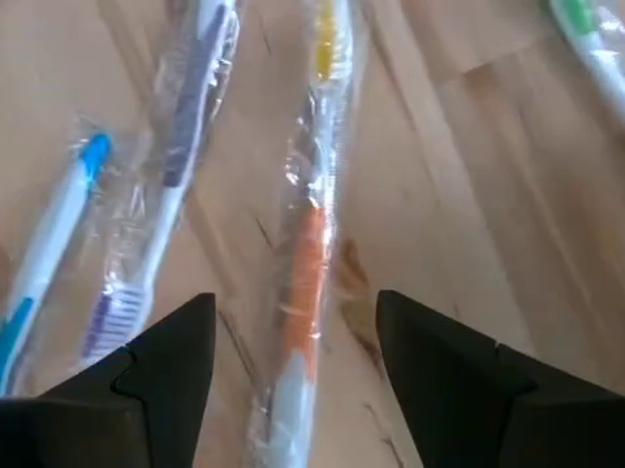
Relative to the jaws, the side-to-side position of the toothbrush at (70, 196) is 77 mm left.
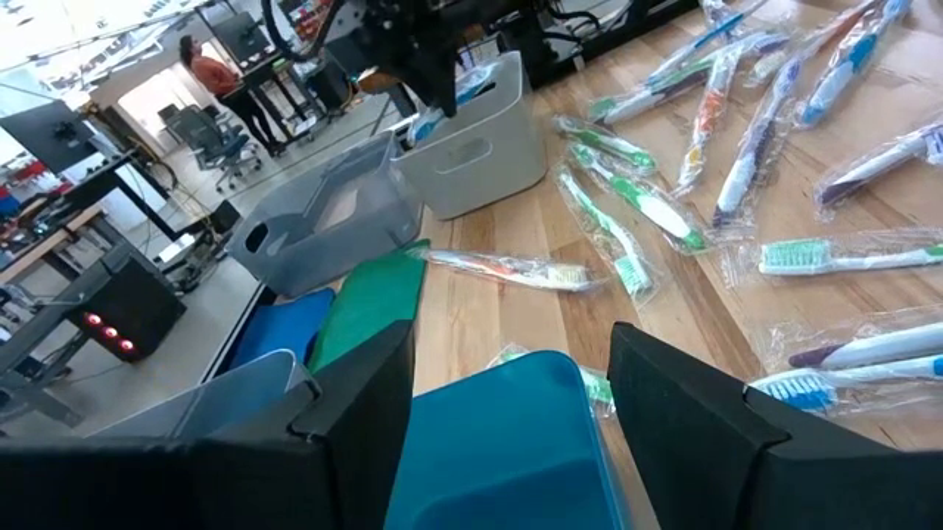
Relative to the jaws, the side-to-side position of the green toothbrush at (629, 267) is 90 mm right.
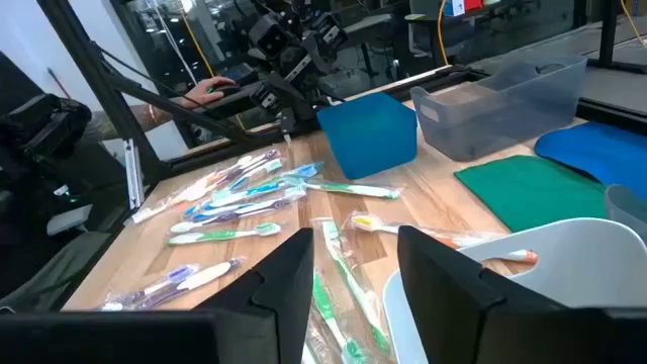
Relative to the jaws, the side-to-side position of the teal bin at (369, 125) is 43 mm right.
